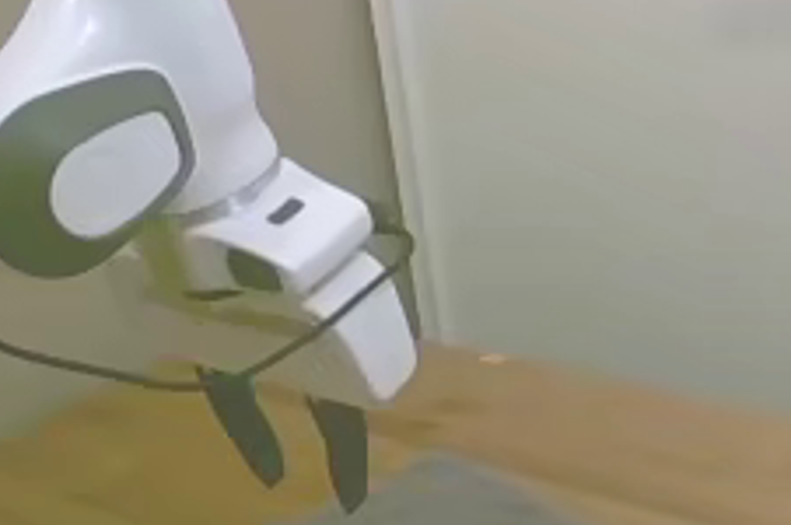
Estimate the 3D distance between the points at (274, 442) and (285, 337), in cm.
12.3
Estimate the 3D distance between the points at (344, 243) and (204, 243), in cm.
7.0
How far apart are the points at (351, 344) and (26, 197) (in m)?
0.181
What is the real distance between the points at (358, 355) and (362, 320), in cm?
1.8
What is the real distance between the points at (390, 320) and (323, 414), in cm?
8.6
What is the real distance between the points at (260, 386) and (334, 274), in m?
0.149
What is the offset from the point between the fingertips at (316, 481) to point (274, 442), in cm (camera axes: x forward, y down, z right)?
0.3, -2.2, -2.5
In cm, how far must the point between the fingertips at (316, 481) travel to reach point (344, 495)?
3.4
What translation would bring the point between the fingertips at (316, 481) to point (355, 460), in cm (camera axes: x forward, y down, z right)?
-2.8, -1.9, 2.5
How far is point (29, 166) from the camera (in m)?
0.583
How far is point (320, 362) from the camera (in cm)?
71.4
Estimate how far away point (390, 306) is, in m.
0.703
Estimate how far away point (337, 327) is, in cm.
68.0
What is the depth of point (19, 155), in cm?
58.2
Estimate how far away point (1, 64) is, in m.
0.617
